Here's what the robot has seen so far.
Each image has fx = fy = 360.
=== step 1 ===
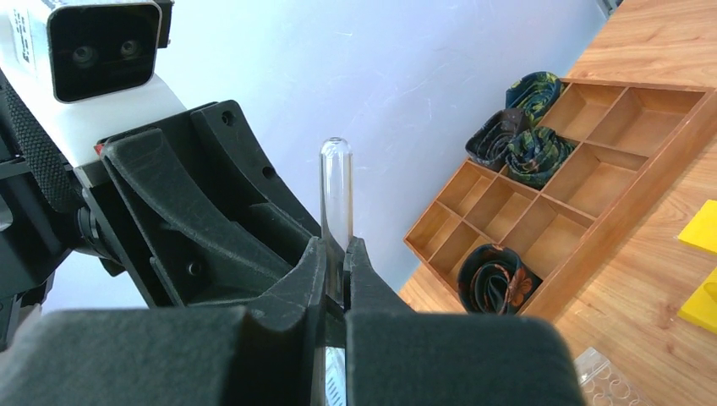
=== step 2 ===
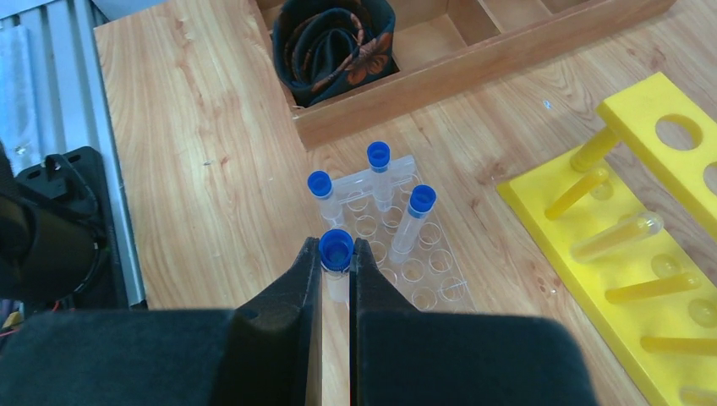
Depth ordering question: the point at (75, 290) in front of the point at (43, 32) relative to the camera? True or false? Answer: True.
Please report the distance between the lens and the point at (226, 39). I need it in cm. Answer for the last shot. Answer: 35.9 cm.
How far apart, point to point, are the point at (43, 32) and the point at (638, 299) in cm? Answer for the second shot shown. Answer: 57.8 cm.
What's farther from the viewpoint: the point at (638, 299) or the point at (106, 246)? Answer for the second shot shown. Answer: The point at (106, 246).
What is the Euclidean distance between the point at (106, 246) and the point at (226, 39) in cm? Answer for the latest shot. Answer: 22.1 cm.
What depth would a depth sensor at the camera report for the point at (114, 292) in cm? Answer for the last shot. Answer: 26.6 cm.
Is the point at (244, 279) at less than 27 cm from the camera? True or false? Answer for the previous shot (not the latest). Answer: True.
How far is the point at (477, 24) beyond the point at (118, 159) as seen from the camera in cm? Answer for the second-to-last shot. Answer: 45.0 cm.
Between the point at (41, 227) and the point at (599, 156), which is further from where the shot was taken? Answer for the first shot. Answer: The point at (599, 156).
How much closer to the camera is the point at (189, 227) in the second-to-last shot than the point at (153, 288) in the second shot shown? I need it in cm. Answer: 13.5 cm.
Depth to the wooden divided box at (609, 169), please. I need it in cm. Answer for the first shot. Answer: 45.3 cm.
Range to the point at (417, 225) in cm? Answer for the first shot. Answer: 62.3 cm.
